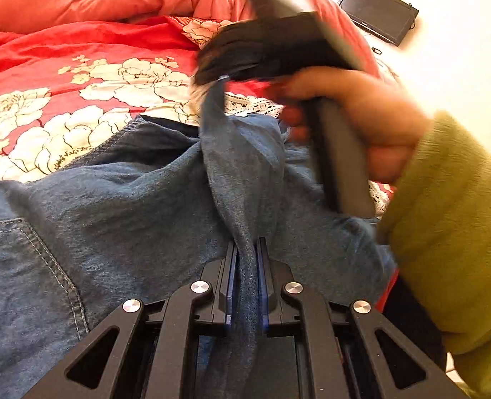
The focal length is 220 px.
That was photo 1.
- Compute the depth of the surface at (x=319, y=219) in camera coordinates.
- 180 mm
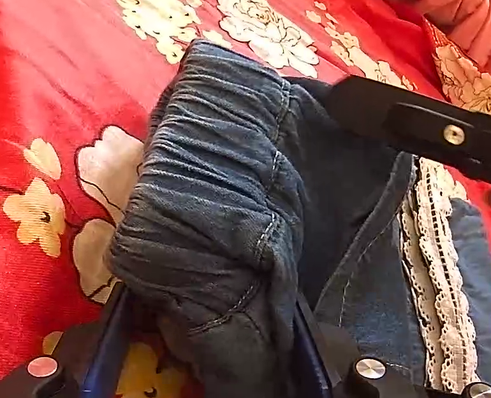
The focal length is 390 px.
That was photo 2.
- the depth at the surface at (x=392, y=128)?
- 113 mm
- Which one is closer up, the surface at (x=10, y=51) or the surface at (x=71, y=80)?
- The surface at (x=10, y=51)
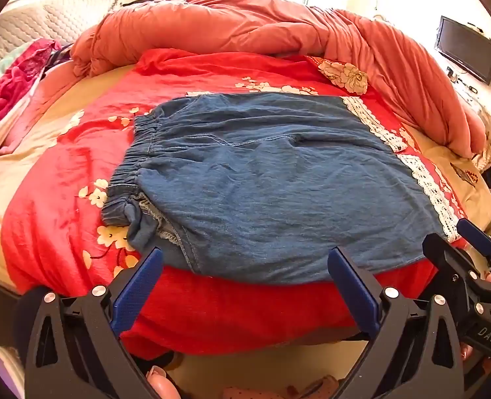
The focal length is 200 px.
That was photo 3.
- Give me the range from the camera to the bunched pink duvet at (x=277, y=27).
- 454 mm
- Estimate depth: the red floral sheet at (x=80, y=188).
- 184 mm
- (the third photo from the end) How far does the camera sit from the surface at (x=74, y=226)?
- 77 mm
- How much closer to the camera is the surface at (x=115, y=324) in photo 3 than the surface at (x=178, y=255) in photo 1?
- 54 mm
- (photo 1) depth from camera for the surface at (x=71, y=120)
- 155 mm
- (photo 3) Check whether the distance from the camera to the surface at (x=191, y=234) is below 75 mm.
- No
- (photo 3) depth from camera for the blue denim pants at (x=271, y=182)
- 210 mm
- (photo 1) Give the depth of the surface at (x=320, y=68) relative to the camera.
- 105 mm
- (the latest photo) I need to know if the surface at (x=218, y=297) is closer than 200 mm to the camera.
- Yes
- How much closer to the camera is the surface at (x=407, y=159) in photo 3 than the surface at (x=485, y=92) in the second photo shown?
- 237 mm
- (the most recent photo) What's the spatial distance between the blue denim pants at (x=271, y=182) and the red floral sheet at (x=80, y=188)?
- 226 mm
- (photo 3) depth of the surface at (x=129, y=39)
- 442 mm
